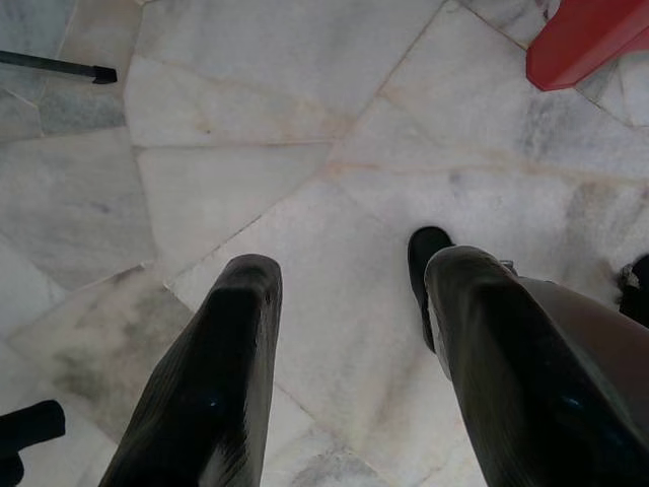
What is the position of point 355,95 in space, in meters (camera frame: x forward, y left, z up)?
(0.633, -0.041, 0.227)

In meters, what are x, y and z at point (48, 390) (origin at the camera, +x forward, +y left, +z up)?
(0.771, 0.529, -0.277)

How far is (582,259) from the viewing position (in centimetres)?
60.4

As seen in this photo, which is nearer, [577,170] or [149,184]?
[577,170]

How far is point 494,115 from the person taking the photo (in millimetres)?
606

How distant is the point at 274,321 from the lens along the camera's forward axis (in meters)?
0.089

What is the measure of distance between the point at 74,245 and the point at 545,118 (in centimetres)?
80.4

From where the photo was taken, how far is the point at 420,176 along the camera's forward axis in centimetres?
62.8

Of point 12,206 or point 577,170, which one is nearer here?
point 577,170

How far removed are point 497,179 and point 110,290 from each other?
67.4cm

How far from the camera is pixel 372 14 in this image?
61.9cm

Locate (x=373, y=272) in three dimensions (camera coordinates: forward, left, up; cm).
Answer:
(65.0, -7.1, -4.6)

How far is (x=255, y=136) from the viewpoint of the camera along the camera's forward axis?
0.661 metres

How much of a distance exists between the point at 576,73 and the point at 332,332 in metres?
0.501

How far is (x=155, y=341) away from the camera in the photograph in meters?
0.717

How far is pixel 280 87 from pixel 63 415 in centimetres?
62.5

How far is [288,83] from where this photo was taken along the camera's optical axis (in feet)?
2.123

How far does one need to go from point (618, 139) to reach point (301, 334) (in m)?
0.553

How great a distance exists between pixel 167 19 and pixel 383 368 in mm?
667

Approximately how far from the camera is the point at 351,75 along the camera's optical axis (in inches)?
24.86
